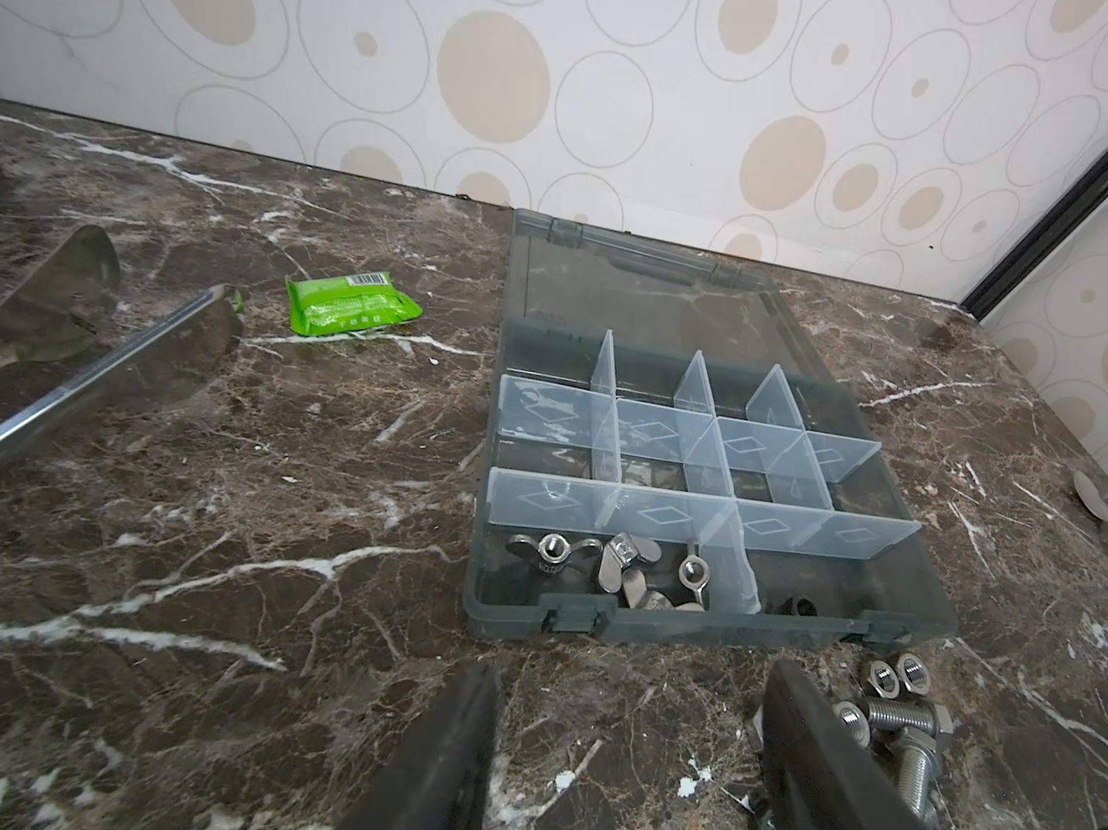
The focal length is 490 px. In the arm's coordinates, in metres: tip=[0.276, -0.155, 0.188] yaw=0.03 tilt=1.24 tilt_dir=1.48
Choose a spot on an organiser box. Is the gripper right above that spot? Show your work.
Organiser box: at (689, 629)
Where the gripper would land: (492, 816)
Error right in the picture ≈ 0.088 m
Error up in the picture ≈ 0.074 m
Picture right, in the arm's axes = (cos(yaw), sin(yaw)) = (cos(0.03), sin(0.03)) = (1.000, 0.030)
Picture up, in the arm's axes = (-sin(yaw), cos(yaw)) = (-0.030, 1.000)
Move = error right · picture right + error up · picture up = 0.088 · (1.000, 0.030) + 0.074 · (-0.030, 1.000) = (0.086, 0.077) m
Goal = tip + move = (0.276, -0.155) + (0.086, 0.077) = (0.362, -0.078) m
Distance to move = √(0.086² + 0.077²) = 0.115 m
Lined up (within 0.02 m)? 0.115 ≥ 0.02, so no
